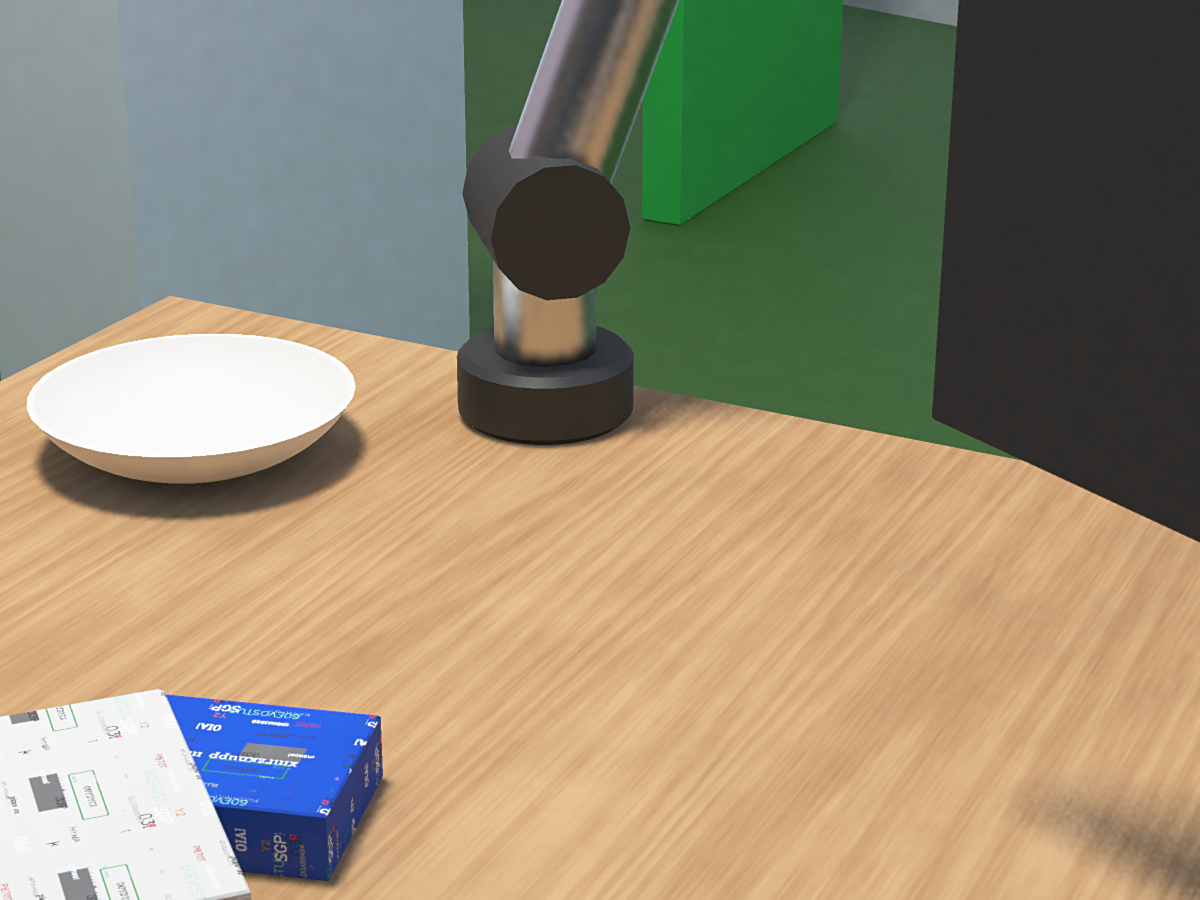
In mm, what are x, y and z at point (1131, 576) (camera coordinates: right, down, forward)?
(228, 54, 1019)

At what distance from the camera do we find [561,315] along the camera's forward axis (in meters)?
1.136

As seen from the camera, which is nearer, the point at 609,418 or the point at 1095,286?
the point at 1095,286

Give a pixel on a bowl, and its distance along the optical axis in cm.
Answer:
(191, 405), 117.5 cm

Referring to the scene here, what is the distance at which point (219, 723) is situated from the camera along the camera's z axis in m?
0.850

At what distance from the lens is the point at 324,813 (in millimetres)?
796

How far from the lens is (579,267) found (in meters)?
1.116

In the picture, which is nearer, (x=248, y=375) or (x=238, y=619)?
(x=238, y=619)

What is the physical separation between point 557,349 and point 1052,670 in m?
0.314

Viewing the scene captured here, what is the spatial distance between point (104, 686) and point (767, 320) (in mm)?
2333

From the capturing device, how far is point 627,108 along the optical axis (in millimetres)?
1108

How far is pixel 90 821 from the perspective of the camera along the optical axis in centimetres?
70.1

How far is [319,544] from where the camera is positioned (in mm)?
1045

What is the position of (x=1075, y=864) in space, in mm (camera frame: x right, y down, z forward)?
(164, 143, 817)

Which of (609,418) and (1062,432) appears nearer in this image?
(1062,432)

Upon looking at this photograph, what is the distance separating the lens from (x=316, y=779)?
81.6 cm

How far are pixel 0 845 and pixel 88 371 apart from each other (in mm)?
504

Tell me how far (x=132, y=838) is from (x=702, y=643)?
32.5 centimetres
